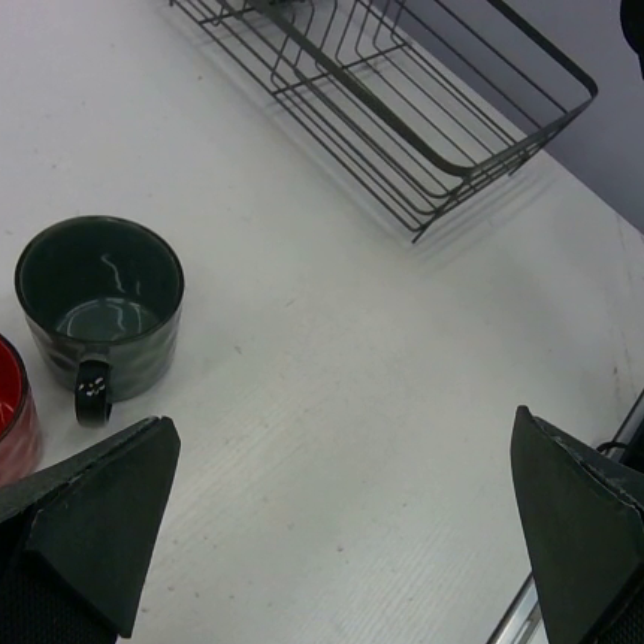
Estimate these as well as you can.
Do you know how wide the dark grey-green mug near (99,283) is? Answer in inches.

4

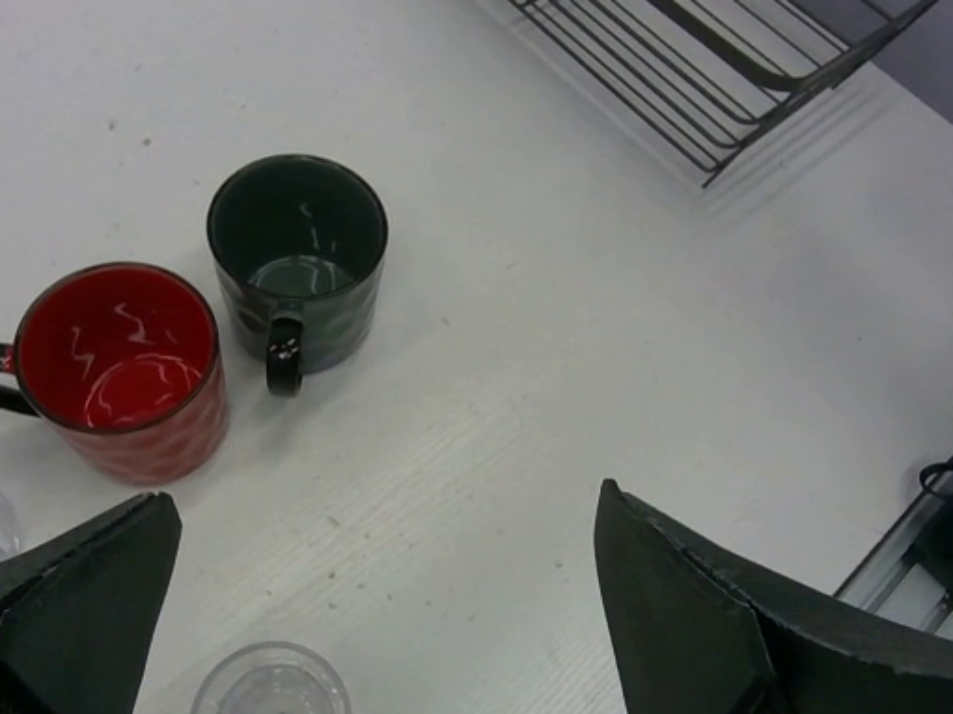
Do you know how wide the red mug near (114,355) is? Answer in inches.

4

